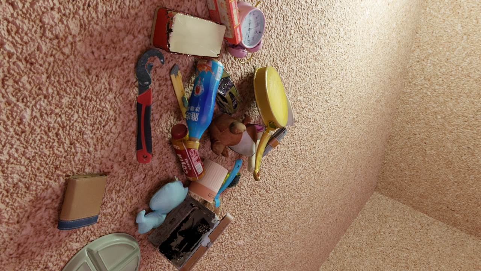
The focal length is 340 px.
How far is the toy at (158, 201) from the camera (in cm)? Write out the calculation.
Opposite edges: (182, 183), (138, 231)
True size ≈ 17.3 cm
Apparent size = √((182 − 138)² + (231 − 183)²) = 65 px
Depth = focal length × true size ÷ apparent size = 340 × 17.3 ÷ 65 = 90.5 cm
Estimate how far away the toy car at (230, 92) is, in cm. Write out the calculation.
Opposite edges: (224, 70), (232, 115)
True size ≈ 12.5 cm
Apparent size = √((232 − 224)² + (115 − 70)²) = 46 px
Depth = focal length × true size ÷ apparent size = 340 × 12.5 ÷ 46 = 92.4 cm
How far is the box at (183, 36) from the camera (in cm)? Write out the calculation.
Opposite edges: (152, 25), (222, 44)
True size ≈ 15.9 cm
Apparent size = √((222 − 152)² + (44 − 25)²) = 73 px
Depth = focal length × true size ÷ apparent size = 340 × 15.9 ÷ 73 = 74.1 cm
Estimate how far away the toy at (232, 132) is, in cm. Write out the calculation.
Opposite edges: (208, 129), (263, 129)
True size ≈ 16.2 cm
Apparent size = 263 − 208 = 55 px
Depth = focal length × true size ÷ apparent size = 340 × 16.2 ÷ 55 = 100.1 cm
